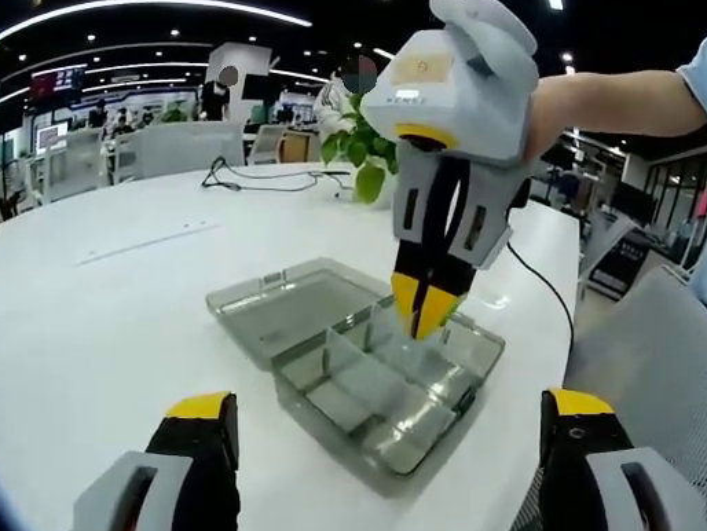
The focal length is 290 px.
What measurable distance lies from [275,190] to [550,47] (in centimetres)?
428.3

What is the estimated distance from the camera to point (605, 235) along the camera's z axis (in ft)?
3.43

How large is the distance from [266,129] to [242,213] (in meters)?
2.40

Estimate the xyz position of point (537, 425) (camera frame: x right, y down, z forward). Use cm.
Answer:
(15.6, 14.2, 18.7)

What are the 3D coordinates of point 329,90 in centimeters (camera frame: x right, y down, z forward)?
(-16.1, -98.5, 142.2)

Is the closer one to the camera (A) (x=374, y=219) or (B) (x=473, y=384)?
(B) (x=473, y=384)

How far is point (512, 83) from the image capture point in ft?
0.28

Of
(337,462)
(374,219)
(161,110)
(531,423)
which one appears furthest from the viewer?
(161,110)

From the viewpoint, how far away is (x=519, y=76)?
79 mm

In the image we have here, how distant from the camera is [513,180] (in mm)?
132

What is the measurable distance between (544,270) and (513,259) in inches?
2.89

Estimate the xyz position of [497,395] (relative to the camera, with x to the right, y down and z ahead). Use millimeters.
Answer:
(128, 120, 222)

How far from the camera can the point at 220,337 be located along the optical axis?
253mm

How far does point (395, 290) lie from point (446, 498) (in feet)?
0.49

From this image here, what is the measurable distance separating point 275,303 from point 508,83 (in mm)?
257

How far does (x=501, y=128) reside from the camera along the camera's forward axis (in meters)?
0.10

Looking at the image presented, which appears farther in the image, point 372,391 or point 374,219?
point 374,219

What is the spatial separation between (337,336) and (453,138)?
0.15m

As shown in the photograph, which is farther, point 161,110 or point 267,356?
point 161,110

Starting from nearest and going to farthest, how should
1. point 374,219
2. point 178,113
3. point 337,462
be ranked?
point 337,462 < point 374,219 < point 178,113

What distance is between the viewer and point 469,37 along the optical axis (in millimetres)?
81

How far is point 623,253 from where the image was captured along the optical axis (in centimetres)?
187.9

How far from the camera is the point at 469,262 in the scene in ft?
0.51
